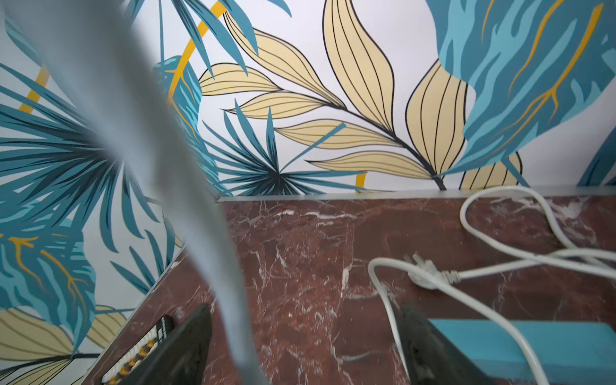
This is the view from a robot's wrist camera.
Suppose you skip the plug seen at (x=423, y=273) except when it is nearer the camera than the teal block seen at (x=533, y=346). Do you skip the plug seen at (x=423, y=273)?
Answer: Yes
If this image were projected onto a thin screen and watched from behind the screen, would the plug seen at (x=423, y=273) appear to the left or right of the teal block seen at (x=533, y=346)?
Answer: Right
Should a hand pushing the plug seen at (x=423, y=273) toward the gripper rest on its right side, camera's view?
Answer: Yes
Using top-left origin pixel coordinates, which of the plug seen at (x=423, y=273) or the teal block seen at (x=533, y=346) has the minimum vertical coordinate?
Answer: The plug
